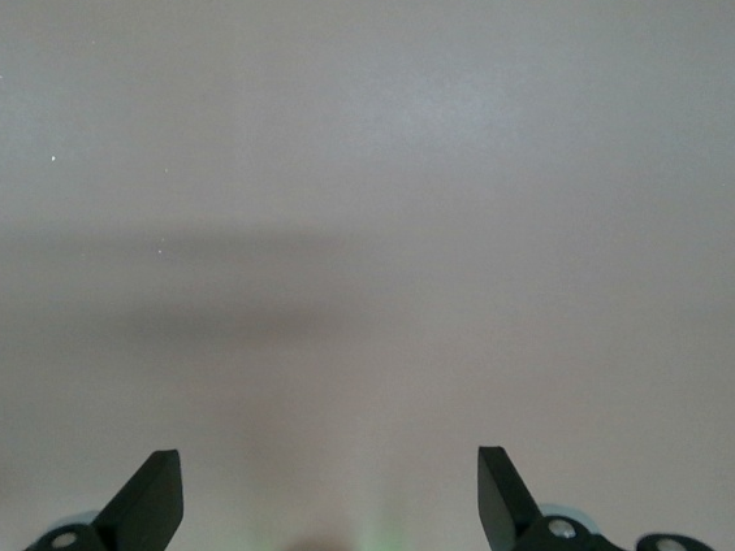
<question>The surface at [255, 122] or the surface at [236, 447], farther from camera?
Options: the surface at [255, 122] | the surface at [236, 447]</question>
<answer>the surface at [236, 447]</answer>
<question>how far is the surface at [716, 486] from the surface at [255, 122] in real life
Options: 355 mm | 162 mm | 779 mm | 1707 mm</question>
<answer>779 mm</answer>
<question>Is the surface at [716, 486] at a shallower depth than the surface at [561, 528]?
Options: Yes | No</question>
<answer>No</answer>
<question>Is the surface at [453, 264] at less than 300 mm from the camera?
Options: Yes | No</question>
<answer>No</answer>
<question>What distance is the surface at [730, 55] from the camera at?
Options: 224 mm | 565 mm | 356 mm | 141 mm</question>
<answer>565 mm</answer>
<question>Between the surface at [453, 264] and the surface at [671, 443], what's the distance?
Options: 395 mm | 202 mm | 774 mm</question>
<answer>395 mm</answer>
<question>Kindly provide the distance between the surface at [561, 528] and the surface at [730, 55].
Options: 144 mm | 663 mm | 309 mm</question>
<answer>663 mm</answer>
